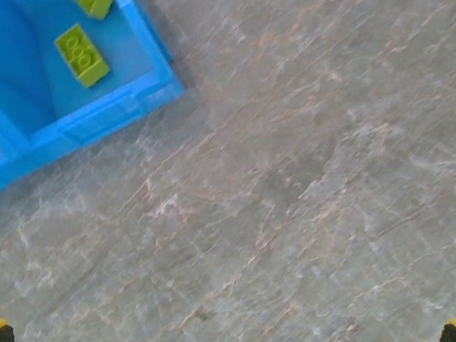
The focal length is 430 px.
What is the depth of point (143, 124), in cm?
41.6
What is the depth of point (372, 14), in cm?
39.0
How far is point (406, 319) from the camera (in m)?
0.30
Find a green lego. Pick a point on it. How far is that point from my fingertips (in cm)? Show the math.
Where the fingertips would meet: at (224, 338), depth ~ 9.3 cm
Green lego: at (84, 59), depth ~ 43.4 cm
Forward = object depth - fingertip depth = 43.4 - 9.3 = 34.1 cm
Right of the fingertips ~ -14.2 cm
Down from the fingertips ~ -15.7 cm
Total distance = sqrt(forward**2 + right**2 + down**2) = sqrt(34.1**2 + (-14.2)**2 + (-15.7)**2) = 40.1 cm
